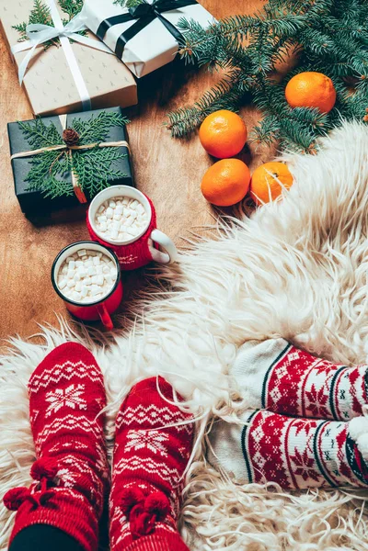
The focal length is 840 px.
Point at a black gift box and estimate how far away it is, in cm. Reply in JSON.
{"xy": [25, 164], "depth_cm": 112.1}
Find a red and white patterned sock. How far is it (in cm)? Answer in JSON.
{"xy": [148, 469], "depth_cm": 105.1}
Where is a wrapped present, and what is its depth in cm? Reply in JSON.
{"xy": [68, 158], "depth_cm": 112.4}
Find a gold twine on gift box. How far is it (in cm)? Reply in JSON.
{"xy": [70, 152], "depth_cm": 112.6}
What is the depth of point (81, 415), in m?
1.078
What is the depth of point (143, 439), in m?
1.066
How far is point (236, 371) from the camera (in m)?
1.088
